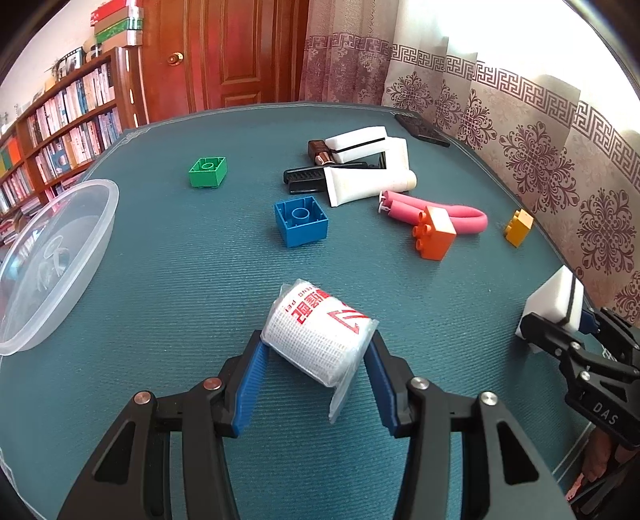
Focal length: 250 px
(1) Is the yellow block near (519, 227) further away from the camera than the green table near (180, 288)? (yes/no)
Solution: yes
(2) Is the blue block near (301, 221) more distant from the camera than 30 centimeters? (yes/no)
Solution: no
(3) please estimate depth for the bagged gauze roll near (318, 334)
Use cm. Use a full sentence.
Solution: Seen from the camera, the bagged gauze roll near (318, 334) lies at a depth of 9.6 centimeters.
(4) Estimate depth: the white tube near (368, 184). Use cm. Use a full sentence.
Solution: The white tube near (368, 184) lies at roughly 22.0 centimeters from the camera.
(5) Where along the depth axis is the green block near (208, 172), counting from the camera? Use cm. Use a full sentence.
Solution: The distance between the lens and the green block near (208, 172) is 21.1 centimeters.
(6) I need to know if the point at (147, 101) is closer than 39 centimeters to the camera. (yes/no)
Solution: no
